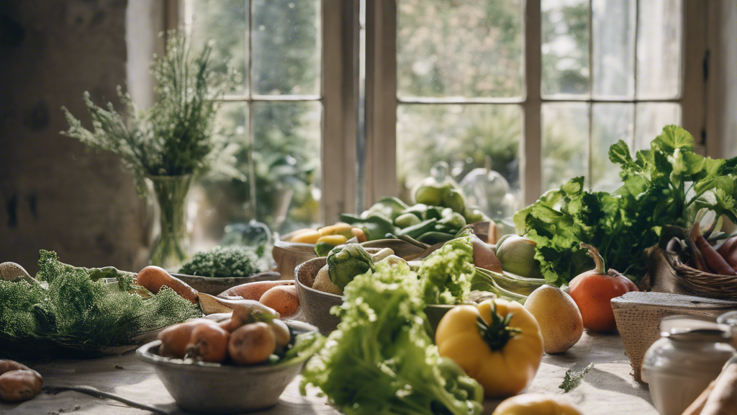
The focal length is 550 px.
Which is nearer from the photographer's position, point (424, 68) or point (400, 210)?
point (400, 210)

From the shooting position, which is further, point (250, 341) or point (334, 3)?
point (334, 3)

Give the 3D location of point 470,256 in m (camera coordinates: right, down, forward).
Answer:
(0.15, 0.07, 0.83)

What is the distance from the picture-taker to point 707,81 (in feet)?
6.77

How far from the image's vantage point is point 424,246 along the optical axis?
1.33 metres

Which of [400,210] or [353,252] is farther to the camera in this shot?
[400,210]

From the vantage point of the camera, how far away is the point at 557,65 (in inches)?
80.9

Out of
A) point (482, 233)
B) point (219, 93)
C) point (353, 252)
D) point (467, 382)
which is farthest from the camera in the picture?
point (219, 93)

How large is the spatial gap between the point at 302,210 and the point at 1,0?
1189 mm

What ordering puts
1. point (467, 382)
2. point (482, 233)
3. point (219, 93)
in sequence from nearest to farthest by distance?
point (467, 382) → point (482, 233) → point (219, 93)

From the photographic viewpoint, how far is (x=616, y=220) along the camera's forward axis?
48.5 inches

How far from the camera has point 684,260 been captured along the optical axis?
3.72 feet

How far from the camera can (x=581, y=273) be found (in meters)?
1.22

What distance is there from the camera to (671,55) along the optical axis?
6.86ft

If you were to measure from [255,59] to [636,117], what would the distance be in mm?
1450

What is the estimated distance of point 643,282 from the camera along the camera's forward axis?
3.95 ft

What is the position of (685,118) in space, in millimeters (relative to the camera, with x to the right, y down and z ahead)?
(1190, -334, 2072)

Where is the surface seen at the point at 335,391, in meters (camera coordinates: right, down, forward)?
(-0.03, 0.19, 0.56)

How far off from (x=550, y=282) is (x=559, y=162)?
37.6 inches

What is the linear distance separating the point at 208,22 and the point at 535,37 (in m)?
1.21

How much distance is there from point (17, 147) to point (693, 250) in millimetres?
1953

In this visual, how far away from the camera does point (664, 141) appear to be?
1245mm

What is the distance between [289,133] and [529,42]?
3.11ft
